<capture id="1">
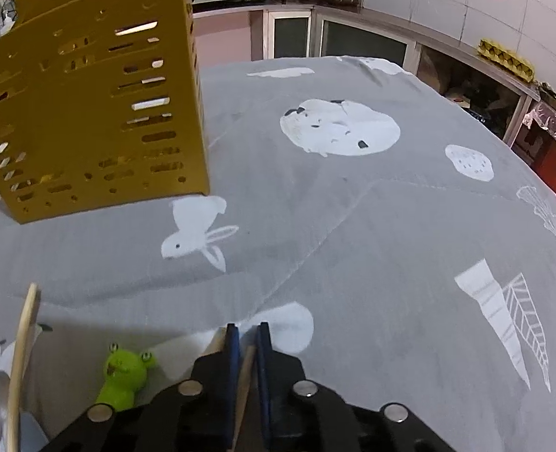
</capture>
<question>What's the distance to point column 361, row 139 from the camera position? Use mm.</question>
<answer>228 millimetres</answer>
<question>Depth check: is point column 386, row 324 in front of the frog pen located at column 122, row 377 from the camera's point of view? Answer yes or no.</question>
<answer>No</answer>
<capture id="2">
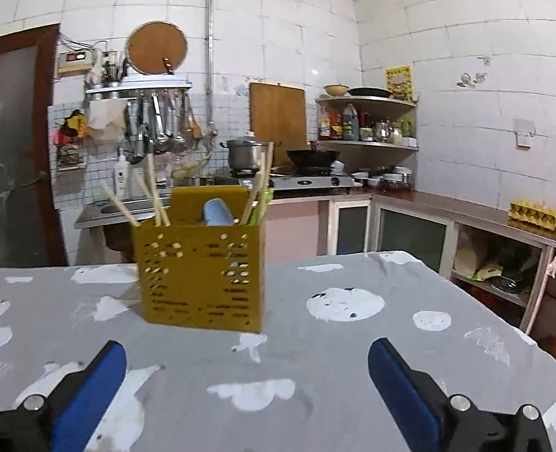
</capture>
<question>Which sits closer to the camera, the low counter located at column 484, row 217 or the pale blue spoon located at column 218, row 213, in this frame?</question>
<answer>The pale blue spoon</answer>
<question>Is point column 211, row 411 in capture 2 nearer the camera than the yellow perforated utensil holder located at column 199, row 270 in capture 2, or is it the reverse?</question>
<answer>Point column 211, row 411 in capture 2</answer>
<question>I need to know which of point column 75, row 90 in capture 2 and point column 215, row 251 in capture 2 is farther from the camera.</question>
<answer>Point column 75, row 90 in capture 2</answer>
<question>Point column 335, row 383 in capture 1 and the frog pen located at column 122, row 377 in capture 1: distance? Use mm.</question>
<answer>86 millimetres</answer>
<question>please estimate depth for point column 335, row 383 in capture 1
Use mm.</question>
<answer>108 millimetres</answer>
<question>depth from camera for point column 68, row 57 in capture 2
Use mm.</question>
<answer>1119 millimetres</answer>
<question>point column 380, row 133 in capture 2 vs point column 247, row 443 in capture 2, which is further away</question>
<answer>Point column 380, row 133 in capture 2</answer>
